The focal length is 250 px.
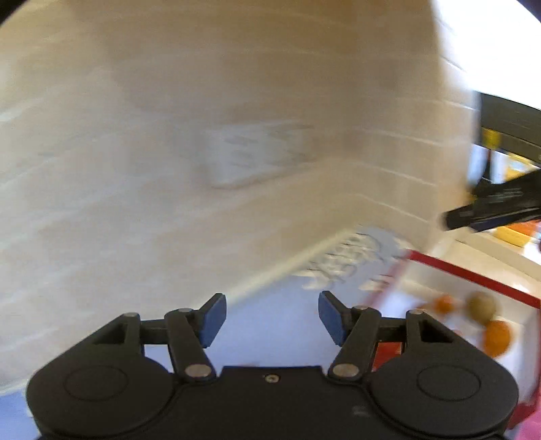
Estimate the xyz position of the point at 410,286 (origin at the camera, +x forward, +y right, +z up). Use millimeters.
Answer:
(419, 269, -99)

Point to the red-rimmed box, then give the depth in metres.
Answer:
(474, 278), 0.329 metres

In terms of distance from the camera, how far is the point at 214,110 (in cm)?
30.7

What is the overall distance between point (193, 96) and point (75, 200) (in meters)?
0.203

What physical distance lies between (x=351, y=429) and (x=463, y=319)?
43.3cm

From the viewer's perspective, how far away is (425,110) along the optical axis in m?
0.333

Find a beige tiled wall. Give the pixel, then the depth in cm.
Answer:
(236,135), 34.0 cm

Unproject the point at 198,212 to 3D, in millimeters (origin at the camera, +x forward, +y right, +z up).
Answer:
(352, -103, 32)

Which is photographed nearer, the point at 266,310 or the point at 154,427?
the point at 154,427

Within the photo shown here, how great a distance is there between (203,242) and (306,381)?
1.110 feet

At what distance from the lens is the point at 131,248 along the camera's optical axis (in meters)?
0.312

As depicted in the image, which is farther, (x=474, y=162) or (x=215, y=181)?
(x=474, y=162)

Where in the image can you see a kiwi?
[481, 306]

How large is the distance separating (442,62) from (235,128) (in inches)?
14.17

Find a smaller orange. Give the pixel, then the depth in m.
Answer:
(443, 304), 0.337 m

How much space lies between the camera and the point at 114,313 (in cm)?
32.2

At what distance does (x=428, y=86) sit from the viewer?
30.4 cm

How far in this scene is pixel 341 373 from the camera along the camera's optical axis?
57 mm

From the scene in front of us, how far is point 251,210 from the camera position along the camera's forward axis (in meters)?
0.403

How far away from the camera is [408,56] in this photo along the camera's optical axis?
302 mm

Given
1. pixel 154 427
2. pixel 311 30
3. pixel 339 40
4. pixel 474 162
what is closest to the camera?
pixel 154 427
